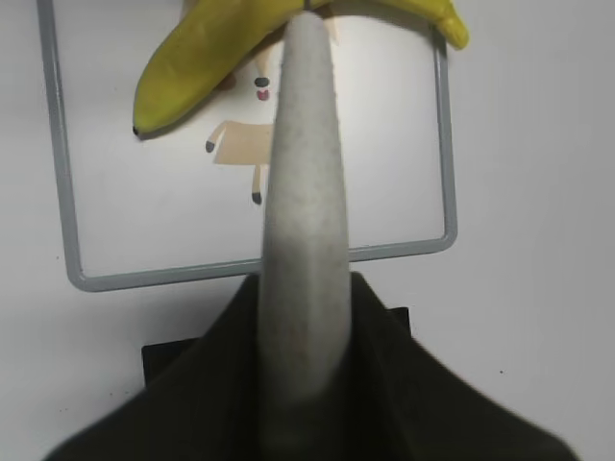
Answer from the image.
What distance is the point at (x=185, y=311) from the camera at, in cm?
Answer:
27.1 cm
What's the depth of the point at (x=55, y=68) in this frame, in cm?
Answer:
25.2 cm
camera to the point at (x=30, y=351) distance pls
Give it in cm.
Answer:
26.2 cm
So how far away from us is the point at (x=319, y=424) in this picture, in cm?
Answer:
7.9 cm
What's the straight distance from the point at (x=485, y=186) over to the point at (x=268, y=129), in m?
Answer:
0.135 m
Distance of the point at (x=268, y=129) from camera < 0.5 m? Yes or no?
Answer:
Yes
